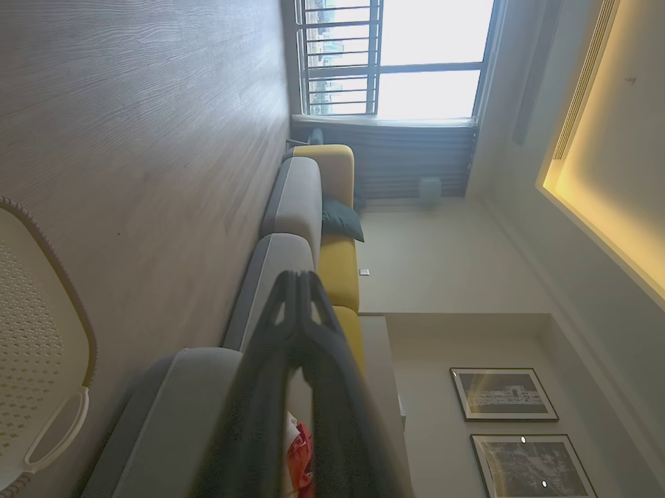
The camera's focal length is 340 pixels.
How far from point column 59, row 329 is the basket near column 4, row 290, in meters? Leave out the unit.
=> 0.09
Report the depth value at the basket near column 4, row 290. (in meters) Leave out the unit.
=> 0.40
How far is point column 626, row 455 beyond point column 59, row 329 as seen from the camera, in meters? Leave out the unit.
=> 1.86
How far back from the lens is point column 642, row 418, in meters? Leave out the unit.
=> 2.35
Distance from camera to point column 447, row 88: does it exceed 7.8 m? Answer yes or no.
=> No
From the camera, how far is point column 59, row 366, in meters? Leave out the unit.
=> 0.44
